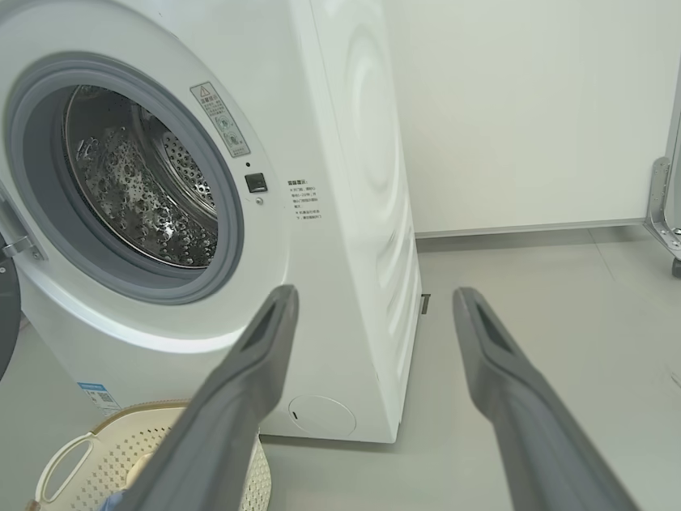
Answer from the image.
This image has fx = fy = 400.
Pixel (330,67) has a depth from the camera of 40.4 centimeters.
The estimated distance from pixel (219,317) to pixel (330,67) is 35.1 centimeters.
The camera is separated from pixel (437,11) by 80.4 centimeters.
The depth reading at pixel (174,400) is 60.8 centimeters.
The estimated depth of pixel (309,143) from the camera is 38.1 centimeters.
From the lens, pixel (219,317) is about 55.5 centimeters away.
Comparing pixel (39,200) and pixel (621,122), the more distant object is pixel (621,122).
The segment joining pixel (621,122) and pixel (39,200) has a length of 107.1 centimeters.
